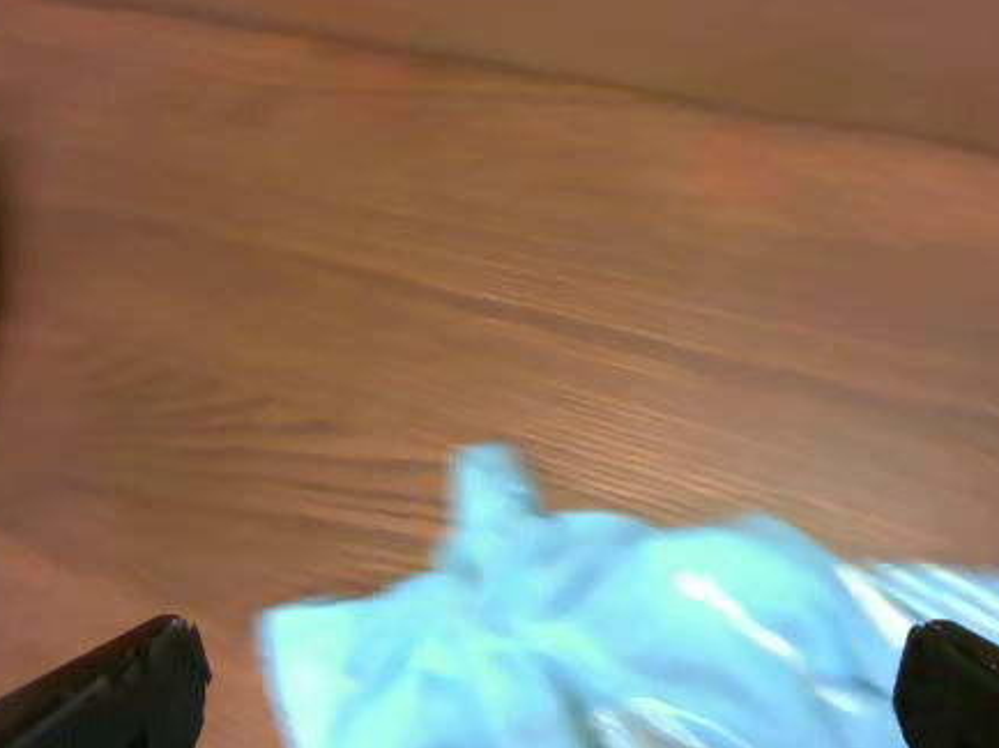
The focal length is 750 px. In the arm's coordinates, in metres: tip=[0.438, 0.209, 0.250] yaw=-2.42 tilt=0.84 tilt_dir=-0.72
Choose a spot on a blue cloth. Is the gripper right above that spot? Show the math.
Blue cloth: at (615, 661)
Going straight down, the gripper lands at: (631, 690)
Offset right in the image: about -0.006 m
Offset up in the image: about 0.012 m
Image right, in the arm's axes = (cos(yaw), sin(yaw)) = (cos(-2.42), sin(-2.42)) = (-0.751, -0.661)
Image up, in the arm's axes = (-sin(yaw), cos(yaw)) = (0.661, -0.751)
Move = offset right * image right + offset up * image up = -0.006 * (-0.751, -0.661) + 0.012 * (0.661, -0.751) = (0.012, -0.005) m
Goal = tip + move = (0.438, 0.209) + (0.012, -0.005) = (0.450, 0.204) m
Distance to move = sqrt(0.012^2 + (-0.005)^2) = 0.013 m
Lined up (within 0.02 m)? 0.013 < 0.02, so yes
